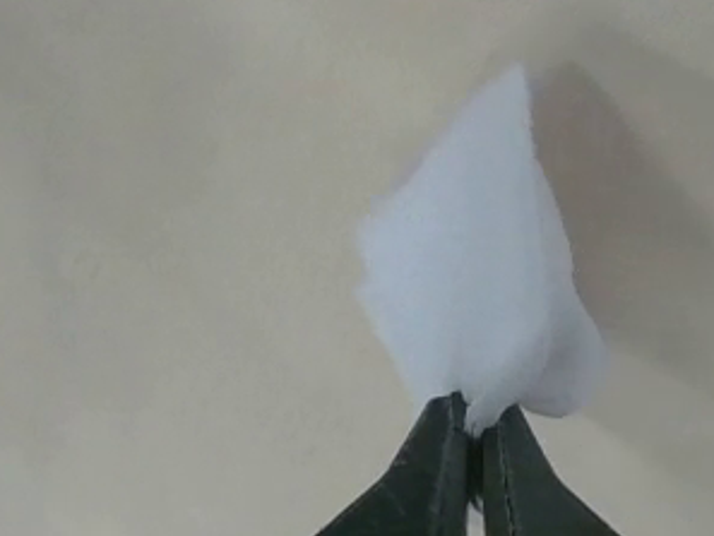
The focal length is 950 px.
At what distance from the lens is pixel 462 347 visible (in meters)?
0.14

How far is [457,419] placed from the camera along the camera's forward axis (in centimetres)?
13.1

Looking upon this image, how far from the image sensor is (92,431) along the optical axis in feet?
0.88

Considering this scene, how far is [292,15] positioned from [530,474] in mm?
111

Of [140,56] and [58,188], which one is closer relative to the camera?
[140,56]

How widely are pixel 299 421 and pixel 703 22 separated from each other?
13.3cm

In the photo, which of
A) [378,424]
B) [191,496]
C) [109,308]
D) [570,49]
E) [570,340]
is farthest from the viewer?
[191,496]

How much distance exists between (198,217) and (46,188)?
4.1cm

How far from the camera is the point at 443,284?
0.15 metres

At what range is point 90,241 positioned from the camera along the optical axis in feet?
0.77

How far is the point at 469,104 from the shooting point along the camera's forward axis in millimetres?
175

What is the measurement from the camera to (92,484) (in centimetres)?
27.8

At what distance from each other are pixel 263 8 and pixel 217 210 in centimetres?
4.8

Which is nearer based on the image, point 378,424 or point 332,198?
point 332,198

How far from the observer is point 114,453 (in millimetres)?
268

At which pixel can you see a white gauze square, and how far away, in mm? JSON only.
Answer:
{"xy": [469, 280], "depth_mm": 145}

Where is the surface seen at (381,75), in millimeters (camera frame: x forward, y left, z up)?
(181, -5, 36)

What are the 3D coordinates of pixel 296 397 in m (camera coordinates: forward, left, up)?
(0.229, 0.014, -0.031)
